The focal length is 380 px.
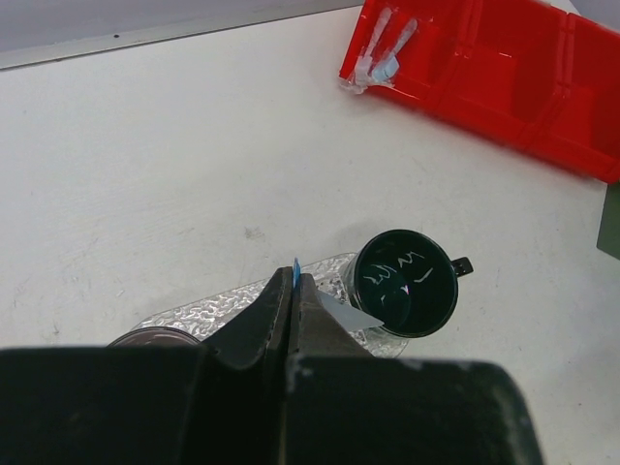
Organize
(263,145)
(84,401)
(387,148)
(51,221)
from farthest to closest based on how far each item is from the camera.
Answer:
(387,148)
(263,145)
(51,221)
(84,401)

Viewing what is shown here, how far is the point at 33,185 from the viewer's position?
0.37 meters

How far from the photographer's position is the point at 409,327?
1.117ft

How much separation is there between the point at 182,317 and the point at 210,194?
127mm

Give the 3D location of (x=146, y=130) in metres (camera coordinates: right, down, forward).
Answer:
(-0.173, -0.114, 0.406)

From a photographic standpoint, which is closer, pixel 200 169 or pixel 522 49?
pixel 200 169

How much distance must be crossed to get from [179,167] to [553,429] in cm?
46.5

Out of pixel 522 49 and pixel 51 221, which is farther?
pixel 522 49

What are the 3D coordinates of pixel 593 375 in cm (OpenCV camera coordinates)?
(30.6, 14.9, 40.4)

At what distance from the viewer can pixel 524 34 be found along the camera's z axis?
19.59 inches

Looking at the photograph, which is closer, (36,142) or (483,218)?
(36,142)

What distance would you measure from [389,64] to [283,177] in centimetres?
16.6

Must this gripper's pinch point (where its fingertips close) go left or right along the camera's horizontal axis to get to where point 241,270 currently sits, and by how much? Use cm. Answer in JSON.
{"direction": "left", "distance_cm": 6.0}

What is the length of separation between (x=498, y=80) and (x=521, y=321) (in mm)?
323

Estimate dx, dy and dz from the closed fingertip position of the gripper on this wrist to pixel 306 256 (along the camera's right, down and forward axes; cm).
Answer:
(0.4, 0.3, 24.2)

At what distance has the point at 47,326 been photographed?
329mm

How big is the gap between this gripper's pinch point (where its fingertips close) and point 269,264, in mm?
235

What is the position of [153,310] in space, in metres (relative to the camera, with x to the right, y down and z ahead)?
(-0.142, 0.068, 0.349)

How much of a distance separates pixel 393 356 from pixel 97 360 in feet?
1.20

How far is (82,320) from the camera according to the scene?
0.34 metres

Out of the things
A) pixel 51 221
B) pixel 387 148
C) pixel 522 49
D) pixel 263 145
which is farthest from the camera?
pixel 522 49

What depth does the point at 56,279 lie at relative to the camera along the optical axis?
34.3 cm

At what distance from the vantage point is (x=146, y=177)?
15.30 inches

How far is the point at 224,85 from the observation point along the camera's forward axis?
44.1cm

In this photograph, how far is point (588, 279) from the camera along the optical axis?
1.449 ft

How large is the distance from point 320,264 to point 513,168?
28.6 centimetres

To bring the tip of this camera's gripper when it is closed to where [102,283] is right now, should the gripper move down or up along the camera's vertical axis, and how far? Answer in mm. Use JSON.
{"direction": "down", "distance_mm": 26}
